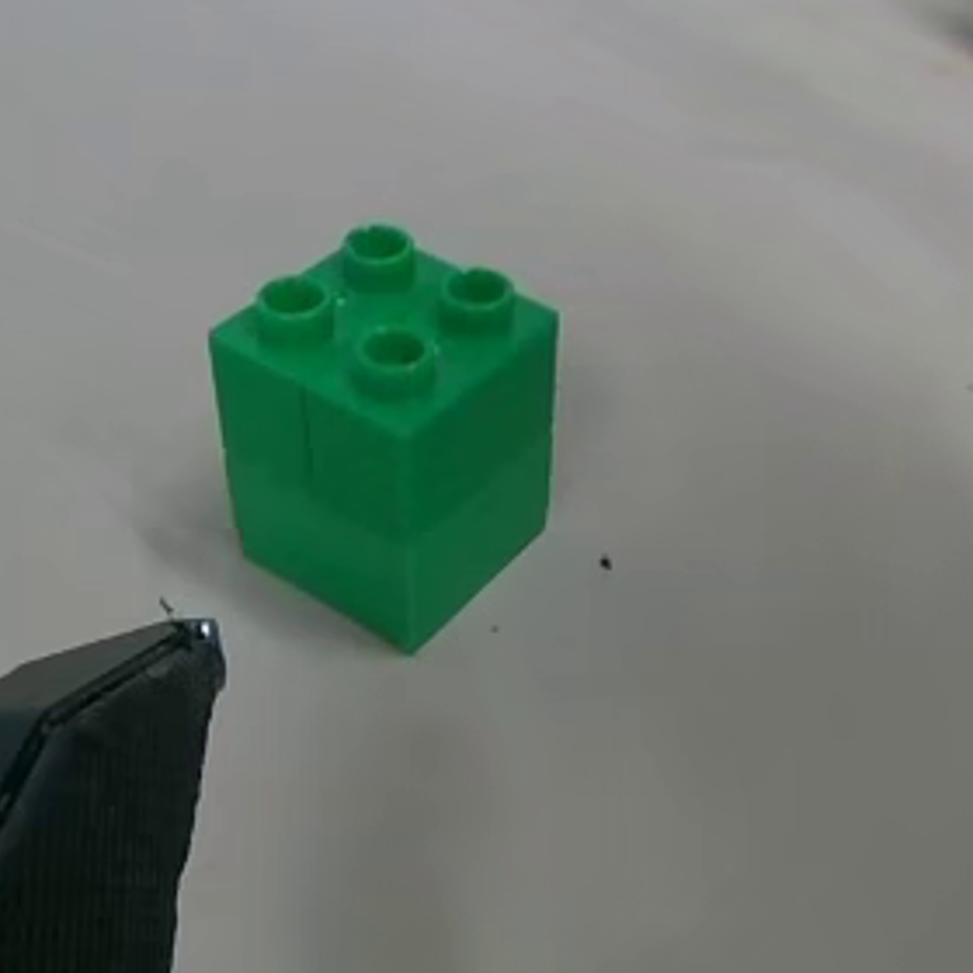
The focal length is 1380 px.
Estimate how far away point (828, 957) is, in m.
0.155
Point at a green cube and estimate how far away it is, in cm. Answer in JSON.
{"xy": [387, 429], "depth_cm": 15.6}
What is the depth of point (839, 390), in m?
0.227
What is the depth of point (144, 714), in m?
0.086
